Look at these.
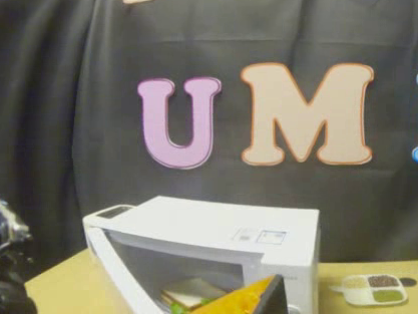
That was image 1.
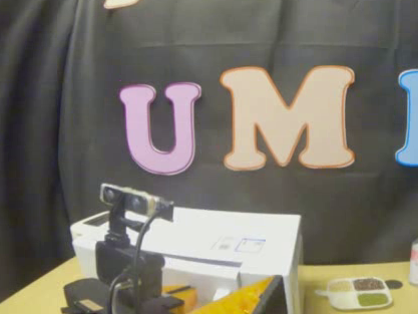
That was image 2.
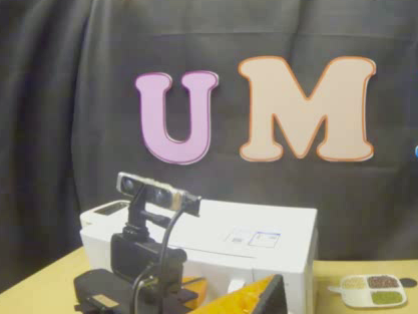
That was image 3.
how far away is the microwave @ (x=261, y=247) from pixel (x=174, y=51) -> 27.4 in
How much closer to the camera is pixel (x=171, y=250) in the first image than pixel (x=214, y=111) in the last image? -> 13.8 in
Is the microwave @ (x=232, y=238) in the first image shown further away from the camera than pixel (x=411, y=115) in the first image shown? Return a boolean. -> False
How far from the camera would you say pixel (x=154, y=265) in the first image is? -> 29.6 in
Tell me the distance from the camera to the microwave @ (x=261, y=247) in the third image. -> 20.6 in
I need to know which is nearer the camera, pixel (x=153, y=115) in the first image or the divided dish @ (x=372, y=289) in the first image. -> The divided dish @ (x=372, y=289) in the first image
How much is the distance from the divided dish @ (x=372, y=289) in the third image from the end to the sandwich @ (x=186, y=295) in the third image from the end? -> 17.8 in
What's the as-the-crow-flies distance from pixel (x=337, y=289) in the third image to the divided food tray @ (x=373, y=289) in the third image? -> 3.6 in
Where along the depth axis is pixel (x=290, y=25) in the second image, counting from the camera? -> 32.4 in
